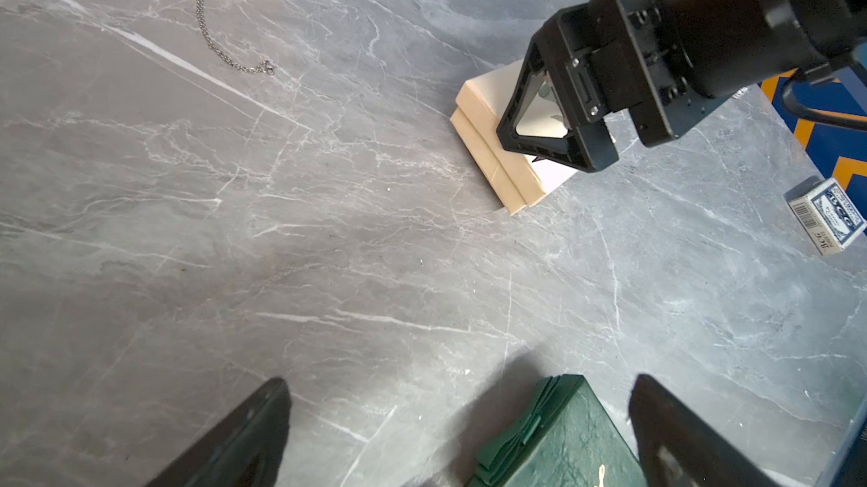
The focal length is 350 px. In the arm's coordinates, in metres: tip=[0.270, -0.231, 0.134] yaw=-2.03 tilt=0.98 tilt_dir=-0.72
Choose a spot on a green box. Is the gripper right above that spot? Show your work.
Green box: pixel (556, 452)
Where the gripper would land: (385, 388)
Gap right in the image ≈ 0.085 m
Gap up in the image ≈ -0.028 m
Image right, in the arm's axes = (cos(yaw), sin(yaw)) = (cos(-2.03), sin(-2.03)) = (-0.443, -0.896)
Image up, in the arm's axes = (-sin(yaw), cos(yaw)) = (0.896, -0.443)
Move = gap right · image right + gap up · image up = 0.085 · (-0.443, -0.896) + (-0.028) · (0.896, -0.443) = (-0.063, -0.064) m
Goal = tip + move = (0.270, -0.231) + (-0.063, -0.064) = (0.207, -0.295) m
Distance to move = √((-0.063)² + (-0.064)²) = 0.090 m
Lined up (within 0.02 m)? 0.090 ≥ 0.02, so no
